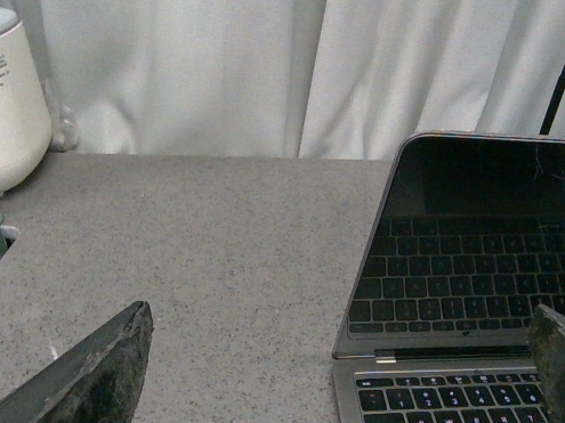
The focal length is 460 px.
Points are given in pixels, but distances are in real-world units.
point-to-point distance the spot at pixel column 428, row 384–the spot at pixel column 217, row 221 - 0.280 meters.
depth to the spot at pixel column 217, row 221 - 0.507 meters.
the spot at pixel column 260, row 153 camera distance - 0.655 meters.
the spot at pixel column 134, row 360 depth (from camera) - 0.087 meters.
the spot at pixel column 3, row 141 z distance from camera - 0.493 meters.
the spot at pixel column 1, row 113 depth - 0.484 meters.
the spot at pixel column 428, row 384 or the spot at pixel column 74, row 32 farther away - The spot at pixel column 74, row 32.
